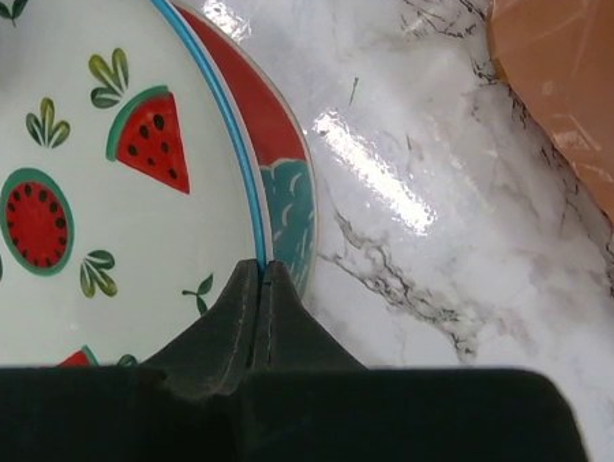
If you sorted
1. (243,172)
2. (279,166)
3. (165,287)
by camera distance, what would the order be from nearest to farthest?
1. (243,172)
2. (165,287)
3. (279,166)

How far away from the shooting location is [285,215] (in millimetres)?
243

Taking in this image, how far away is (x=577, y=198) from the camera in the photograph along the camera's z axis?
0.273m

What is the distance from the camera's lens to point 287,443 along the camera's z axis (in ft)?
0.105

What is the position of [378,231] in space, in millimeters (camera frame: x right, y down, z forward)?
(35, 0, 269)

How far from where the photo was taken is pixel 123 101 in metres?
0.169

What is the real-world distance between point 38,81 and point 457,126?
188 mm

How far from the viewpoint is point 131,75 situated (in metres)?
0.165

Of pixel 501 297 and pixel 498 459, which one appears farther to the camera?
pixel 501 297

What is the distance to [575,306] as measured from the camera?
0.924ft

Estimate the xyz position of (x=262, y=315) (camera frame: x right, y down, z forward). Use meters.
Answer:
(-0.009, 0.016, 0.104)

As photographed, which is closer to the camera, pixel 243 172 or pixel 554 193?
pixel 243 172

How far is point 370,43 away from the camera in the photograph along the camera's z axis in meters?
0.255

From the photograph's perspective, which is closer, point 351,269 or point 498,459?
point 498,459

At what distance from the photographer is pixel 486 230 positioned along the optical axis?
273 mm

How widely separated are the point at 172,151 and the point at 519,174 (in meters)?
0.181

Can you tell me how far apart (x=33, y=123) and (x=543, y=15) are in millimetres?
181

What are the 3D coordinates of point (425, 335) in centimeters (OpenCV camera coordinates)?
(6.0, 5.3, 27.9)

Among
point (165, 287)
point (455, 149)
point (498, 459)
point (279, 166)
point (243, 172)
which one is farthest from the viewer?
point (455, 149)

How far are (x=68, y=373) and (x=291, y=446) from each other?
15 millimetres

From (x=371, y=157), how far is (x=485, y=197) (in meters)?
0.061

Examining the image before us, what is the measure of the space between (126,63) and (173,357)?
0.114 meters

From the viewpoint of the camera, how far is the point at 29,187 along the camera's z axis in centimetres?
19.8
